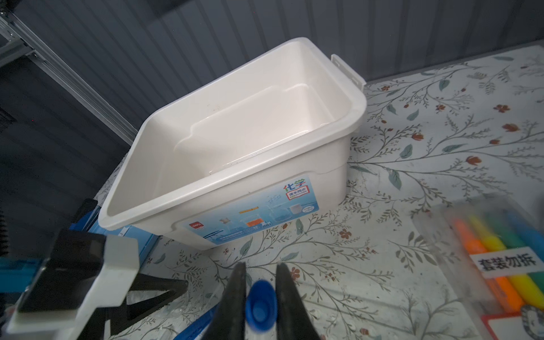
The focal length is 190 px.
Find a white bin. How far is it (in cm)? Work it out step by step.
Pixel: (318, 164)
Endpoints: (112, 229), (365, 95)
Size in the image = √((365 − 112)² + (229 − 95)²) = 286 px
Real size ≈ 29.7 cm
Depth = focal length × real size / size in the image = 190 × 29.7 / 286 = 19.7 cm
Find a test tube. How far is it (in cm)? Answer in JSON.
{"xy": [261, 306], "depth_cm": 7.1}
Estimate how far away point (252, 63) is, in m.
0.34
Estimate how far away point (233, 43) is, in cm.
47.3
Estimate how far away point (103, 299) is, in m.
0.12
